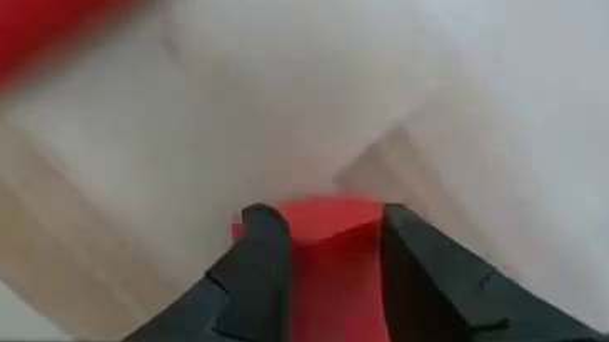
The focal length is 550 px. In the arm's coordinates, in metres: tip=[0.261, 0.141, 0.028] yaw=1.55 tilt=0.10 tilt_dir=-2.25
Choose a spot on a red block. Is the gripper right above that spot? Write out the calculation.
Red block: pixel (327, 296)
Going straight down, the gripper lands at: (328, 227)
Error right in the image ≈ 0.000 m
Error up in the image ≈ -0.014 m
Image right, in the arm's axes = (cos(yaw), sin(yaw)) = (cos(1.55), sin(1.55)) = (0.021, 1.000)
Image up, in the arm's axes = (-sin(yaw), cos(yaw)) = (-1.000, 0.021)
Move = error right × image right + error up × image up = 0.000 × (0.021, 1.000) + (-0.014) × (-1.000, 0.021) = (0.014, 0.000) m
New position = tip + move = (0.261, 0.141) + (0.014, 0.000) = (0.275, 0.141) m
Distance to move = √(0.014² + 0.000²) = 0.014 m
Lined up (within 0.02 m)? 0.014 < 0.02, so yes
